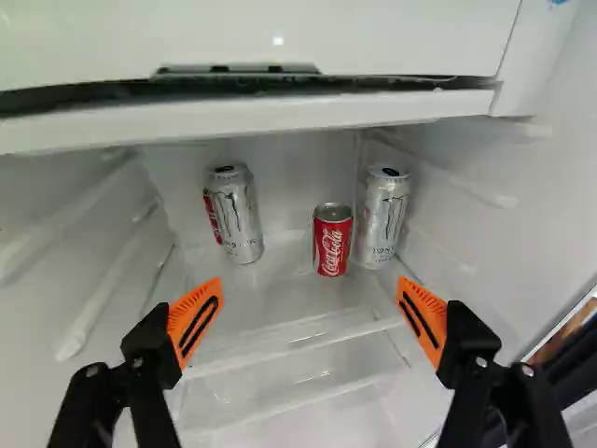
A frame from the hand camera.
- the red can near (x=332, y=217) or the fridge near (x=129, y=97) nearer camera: fridge
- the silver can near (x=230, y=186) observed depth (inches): 12
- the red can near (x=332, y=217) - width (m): 0.05
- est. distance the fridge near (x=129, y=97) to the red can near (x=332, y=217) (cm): 23
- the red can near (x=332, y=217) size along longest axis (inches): 4
